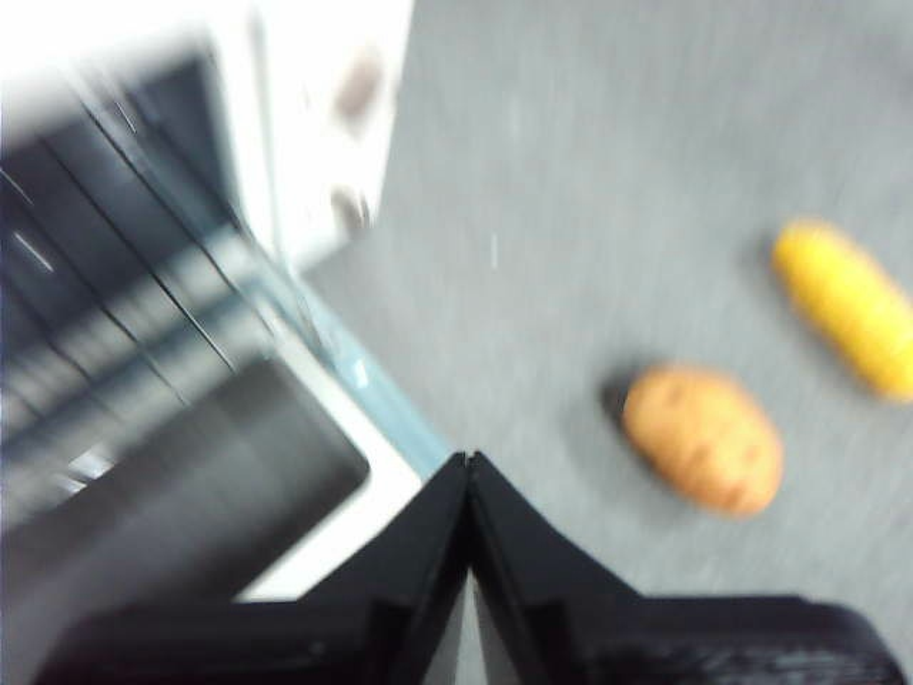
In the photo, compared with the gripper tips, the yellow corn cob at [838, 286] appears higher.
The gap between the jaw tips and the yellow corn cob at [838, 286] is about 0.393 m.
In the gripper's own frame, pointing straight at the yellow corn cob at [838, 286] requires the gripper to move down.
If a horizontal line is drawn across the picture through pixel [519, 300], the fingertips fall below it.
